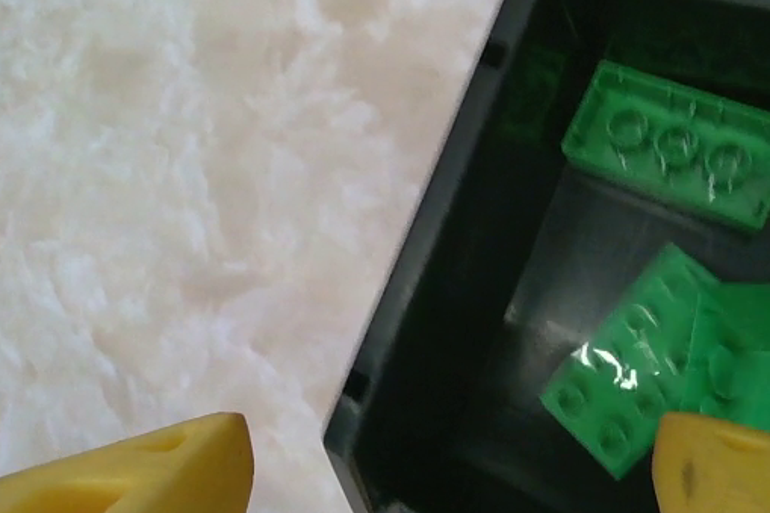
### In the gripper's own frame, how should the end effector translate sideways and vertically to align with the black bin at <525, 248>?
Right: 2.7cm, down: 2.8cm.

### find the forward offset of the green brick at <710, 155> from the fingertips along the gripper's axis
~10.2cm.

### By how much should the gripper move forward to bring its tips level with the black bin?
~11.5cm.

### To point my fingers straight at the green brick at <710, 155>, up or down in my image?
Up.

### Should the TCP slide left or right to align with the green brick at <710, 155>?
Right.

